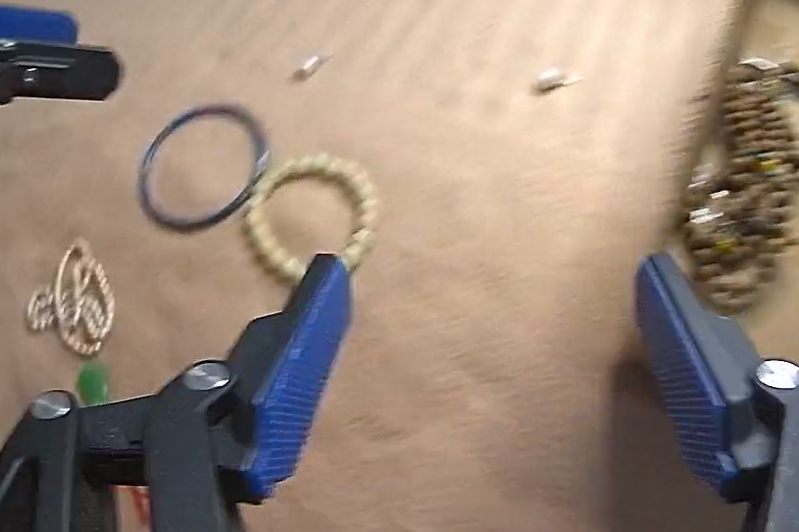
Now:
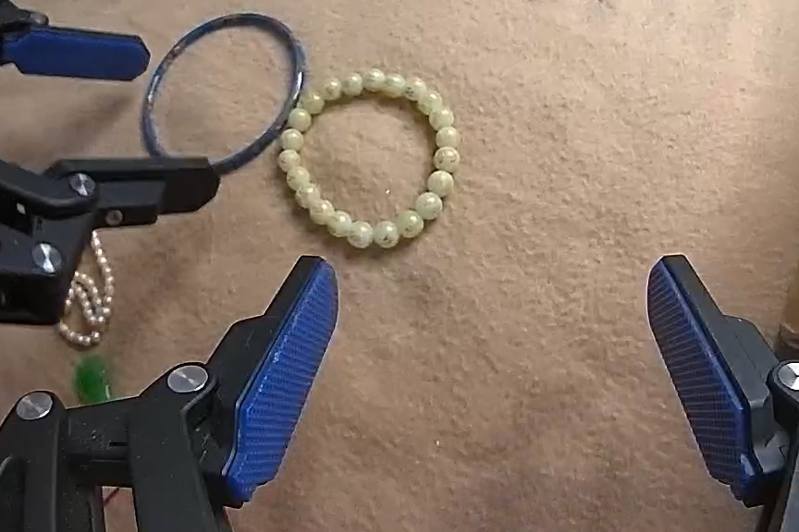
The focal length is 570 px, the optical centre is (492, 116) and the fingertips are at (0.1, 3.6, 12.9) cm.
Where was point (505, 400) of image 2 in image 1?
[401, 396]
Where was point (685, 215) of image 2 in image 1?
[545, 267]
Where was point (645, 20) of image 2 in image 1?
[527, 119]
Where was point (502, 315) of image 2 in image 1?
[401, 334]
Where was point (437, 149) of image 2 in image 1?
[362, 214]
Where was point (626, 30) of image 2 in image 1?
[511, 127]
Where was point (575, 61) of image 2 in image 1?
[469, 151]
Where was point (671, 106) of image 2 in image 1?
[542, 185]
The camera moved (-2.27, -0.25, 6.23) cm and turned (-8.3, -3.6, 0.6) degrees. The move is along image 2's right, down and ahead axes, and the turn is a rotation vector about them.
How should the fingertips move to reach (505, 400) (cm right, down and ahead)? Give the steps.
Match in image 1: (401, 396)
Lens distortion: too large to triangulate
Estimated depth ≈ 13.9 cm
Right of the camera ≈ 0.3 cm
Down from the camera ≈ 7.6 cm
Offset = (right, down, depth) - fingertips = (0.3, 7.6, 13.9) - (0.1, 3.6, 12.9) = (0.2, 4.0, 1.0) cm
If I closed now, would that point be between the fingertips? no
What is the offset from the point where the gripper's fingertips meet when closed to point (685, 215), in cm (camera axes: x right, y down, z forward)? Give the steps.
Match in image 1: (545, 267)
Lens distortion: too large to triangulate
Estimated depth ≈ 16.0 cm
Right of the camera ≈ 5.7 cm
Down from the camera ≈ 2.9 cm
Offset = (right, down, depth) - fingertips = (5.7, 2.9, 16.0) - (0.1, 3.6, 12.9) = (5.6, -0.7, 3.1) cm
If I closed now, would that point be between the fingertips? no
